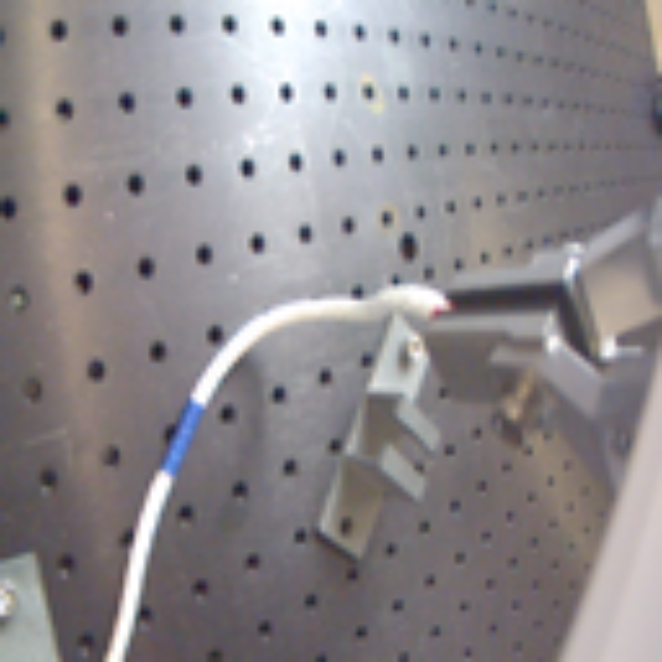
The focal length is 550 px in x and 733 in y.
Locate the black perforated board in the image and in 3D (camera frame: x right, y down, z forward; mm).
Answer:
[235, 157], at (-42, -56, 222)

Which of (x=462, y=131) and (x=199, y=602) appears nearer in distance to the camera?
(x=199, y=602)

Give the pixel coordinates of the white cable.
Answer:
(245,338)

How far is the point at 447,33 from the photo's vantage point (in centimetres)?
30.2

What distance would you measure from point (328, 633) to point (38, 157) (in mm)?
200

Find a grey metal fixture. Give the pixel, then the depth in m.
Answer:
(390, 442), 0.253 m

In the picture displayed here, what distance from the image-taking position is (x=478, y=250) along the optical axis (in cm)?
31.2

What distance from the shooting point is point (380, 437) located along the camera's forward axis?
0.831 feet

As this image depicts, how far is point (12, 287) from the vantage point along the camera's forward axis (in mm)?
170

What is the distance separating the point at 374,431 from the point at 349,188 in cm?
8.8

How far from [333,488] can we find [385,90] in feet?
0.503

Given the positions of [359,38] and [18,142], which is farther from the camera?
[359,38]

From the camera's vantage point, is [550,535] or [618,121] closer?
[550,535]

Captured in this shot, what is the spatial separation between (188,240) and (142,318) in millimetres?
30

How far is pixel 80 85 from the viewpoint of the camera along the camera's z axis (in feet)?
0.600

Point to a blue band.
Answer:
[178, 447]

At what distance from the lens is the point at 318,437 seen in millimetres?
243

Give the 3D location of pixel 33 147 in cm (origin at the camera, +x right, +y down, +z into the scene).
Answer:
(-11.0, -5.1, 17.3)

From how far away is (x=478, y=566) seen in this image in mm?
309

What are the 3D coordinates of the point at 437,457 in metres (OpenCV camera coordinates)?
(0.055, 0.050, 0.288)

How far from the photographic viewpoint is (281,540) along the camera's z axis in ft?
0.759
